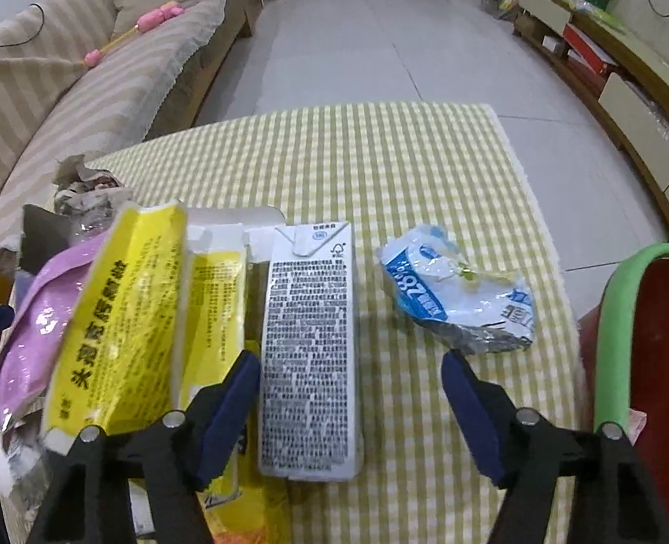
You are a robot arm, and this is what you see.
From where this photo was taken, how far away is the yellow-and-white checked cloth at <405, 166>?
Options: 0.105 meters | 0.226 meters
0.226 meters
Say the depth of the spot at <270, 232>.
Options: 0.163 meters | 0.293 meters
0.163 meters
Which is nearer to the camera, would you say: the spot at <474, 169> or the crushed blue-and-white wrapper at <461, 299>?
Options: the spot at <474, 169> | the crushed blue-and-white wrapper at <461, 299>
the crushed blue-and-white wrapper at <461, 299>
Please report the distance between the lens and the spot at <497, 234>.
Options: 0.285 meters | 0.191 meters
0.191 meters
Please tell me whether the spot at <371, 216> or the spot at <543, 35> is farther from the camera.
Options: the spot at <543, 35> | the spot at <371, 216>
the spot at <543, 35>
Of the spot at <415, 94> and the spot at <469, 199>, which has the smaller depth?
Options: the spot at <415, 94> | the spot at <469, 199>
the spot at <469, 199>
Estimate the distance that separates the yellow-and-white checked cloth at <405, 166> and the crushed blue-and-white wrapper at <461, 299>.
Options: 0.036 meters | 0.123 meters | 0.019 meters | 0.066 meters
0.123 meters
